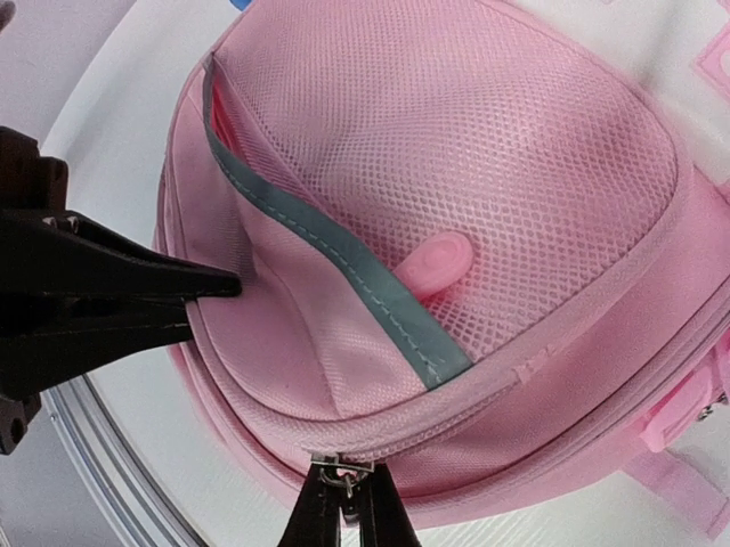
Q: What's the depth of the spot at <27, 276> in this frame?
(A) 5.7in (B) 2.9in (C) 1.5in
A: B
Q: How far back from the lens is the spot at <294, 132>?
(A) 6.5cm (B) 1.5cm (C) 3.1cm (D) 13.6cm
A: D
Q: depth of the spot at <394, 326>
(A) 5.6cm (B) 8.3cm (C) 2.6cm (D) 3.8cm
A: B
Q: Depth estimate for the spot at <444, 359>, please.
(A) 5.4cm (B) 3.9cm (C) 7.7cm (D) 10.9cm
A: C
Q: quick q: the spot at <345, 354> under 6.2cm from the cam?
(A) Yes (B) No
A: B
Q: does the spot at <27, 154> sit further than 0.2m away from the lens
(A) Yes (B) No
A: B
